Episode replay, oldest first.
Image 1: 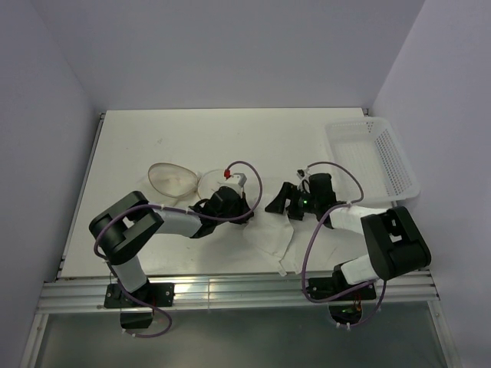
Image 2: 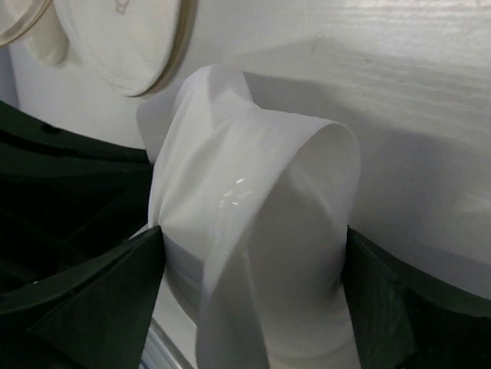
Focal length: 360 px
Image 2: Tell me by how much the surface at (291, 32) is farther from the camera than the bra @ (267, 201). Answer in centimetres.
About 4 centimetres.
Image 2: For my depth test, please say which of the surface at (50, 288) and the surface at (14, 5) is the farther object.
The surface at (14, 5).
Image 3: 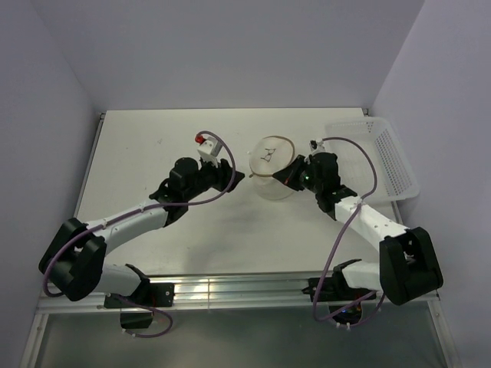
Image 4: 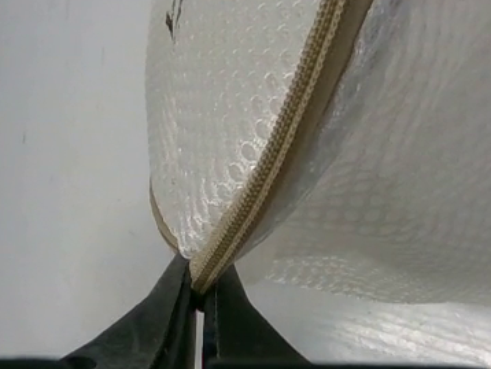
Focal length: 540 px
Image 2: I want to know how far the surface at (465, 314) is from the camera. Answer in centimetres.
About 6 centimetres.
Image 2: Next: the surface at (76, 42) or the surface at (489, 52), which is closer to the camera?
The surface at (489, 52).
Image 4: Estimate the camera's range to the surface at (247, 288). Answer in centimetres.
About 32 centimetres.
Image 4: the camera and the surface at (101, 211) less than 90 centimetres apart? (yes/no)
Yes.
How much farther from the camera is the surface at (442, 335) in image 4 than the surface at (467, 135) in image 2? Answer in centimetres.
13 centimetres.
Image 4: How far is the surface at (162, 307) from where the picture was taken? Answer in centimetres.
About 10 centimetres.
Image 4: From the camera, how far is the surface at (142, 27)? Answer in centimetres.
About 41 centimetres.
